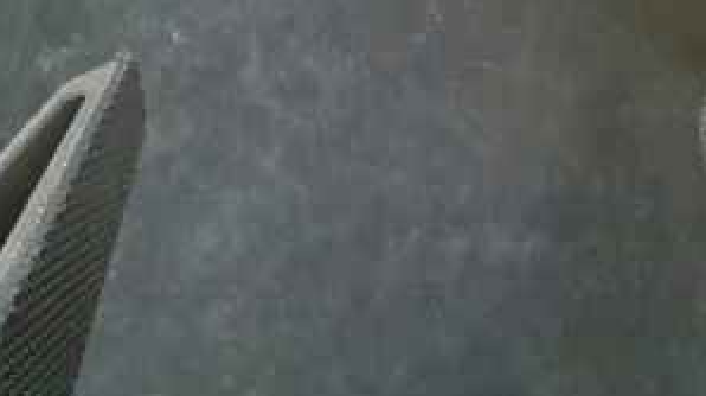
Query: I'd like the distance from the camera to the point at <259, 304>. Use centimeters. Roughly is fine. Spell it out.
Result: twenty-three centimetres
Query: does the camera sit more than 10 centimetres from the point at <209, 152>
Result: yes
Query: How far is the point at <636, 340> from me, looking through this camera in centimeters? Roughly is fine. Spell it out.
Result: twenty centimetres
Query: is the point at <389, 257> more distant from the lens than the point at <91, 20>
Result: no
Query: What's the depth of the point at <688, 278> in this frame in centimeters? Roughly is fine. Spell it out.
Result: twenty centimetres
